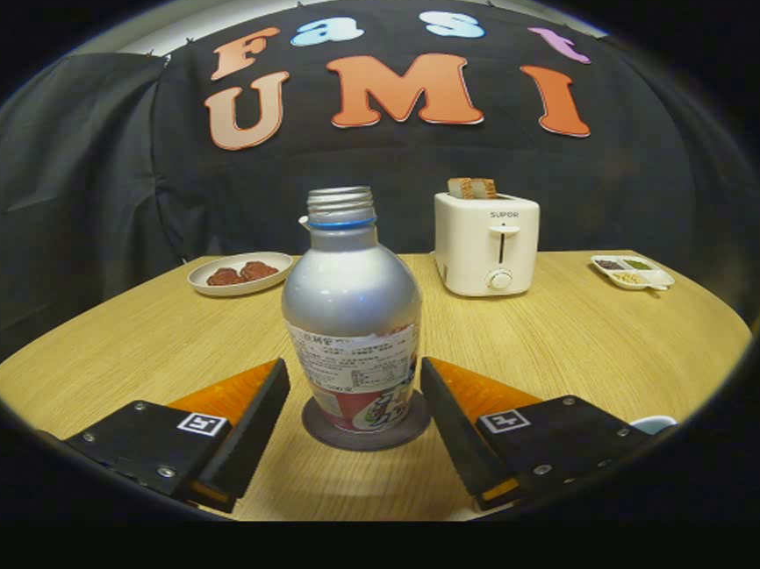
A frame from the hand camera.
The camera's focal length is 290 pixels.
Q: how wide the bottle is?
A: 6.3 cm
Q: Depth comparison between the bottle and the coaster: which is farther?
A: the coaster
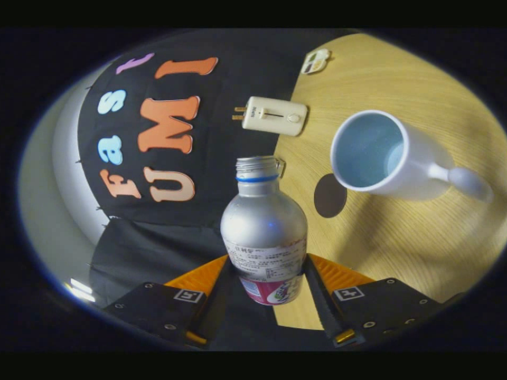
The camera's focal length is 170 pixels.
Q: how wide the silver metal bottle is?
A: 5.7 cm
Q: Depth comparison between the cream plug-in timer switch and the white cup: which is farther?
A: the cream plug-in timer switch
